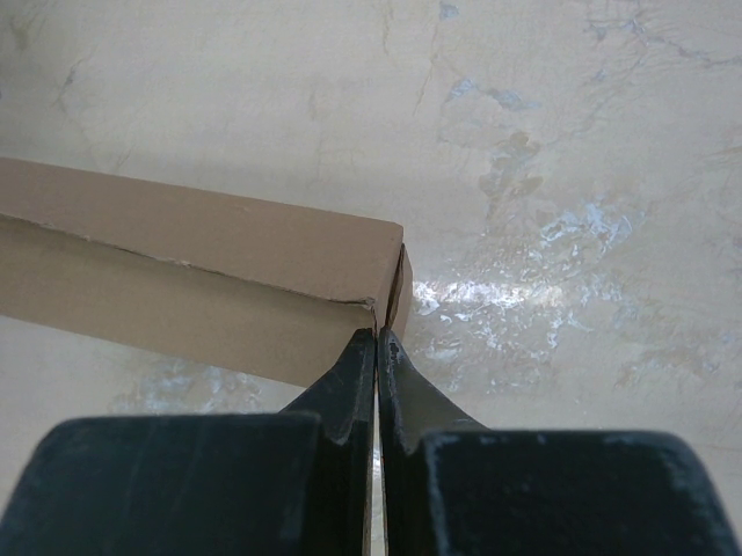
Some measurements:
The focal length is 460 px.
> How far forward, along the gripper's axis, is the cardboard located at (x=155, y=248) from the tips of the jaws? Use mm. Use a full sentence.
Looking down the gripper's axis, the fingertips are behind the cardboard by 35 mm.
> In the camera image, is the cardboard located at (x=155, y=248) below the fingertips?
No.
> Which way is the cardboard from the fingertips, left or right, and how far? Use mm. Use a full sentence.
Taken left-right from the claw, the cardboard is located 81 mm left.
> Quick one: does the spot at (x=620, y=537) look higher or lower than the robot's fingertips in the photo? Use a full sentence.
In the photo, the spot at (x=620, y=537) appears lower than the robot's fingertips.
